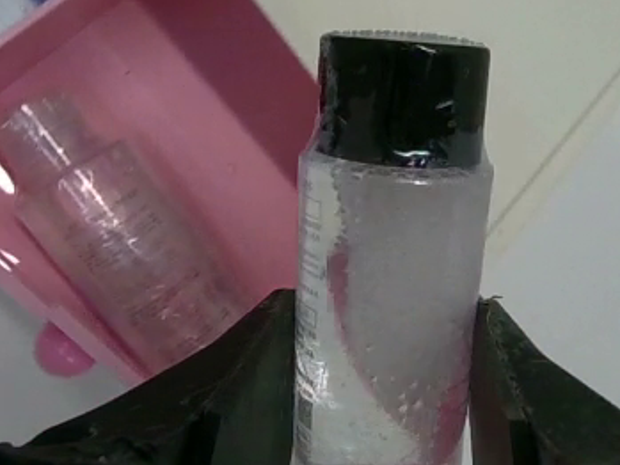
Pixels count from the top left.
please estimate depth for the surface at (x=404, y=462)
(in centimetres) 12.8 centimetres
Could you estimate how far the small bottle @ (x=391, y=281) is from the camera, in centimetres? 11.8 centimetres
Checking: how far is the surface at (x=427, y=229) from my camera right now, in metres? 0.116 metres
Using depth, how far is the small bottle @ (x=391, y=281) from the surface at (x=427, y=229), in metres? 0.011 metres
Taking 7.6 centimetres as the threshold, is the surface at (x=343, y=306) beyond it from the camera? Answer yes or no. yes
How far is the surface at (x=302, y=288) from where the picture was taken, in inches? 5.1 inches
